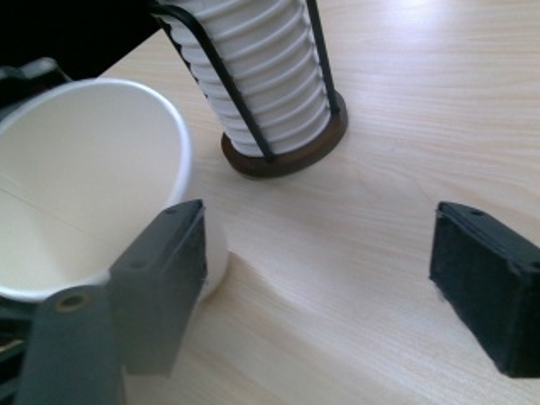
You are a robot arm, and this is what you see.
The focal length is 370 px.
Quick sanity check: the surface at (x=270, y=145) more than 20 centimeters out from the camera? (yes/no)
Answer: Yes
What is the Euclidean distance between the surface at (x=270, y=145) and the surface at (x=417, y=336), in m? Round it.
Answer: 0.16 meters
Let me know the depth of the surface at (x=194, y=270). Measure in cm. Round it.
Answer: 10 centimeters
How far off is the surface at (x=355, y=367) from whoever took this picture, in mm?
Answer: 169 millimeters
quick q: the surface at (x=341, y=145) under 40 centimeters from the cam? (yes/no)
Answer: Yes
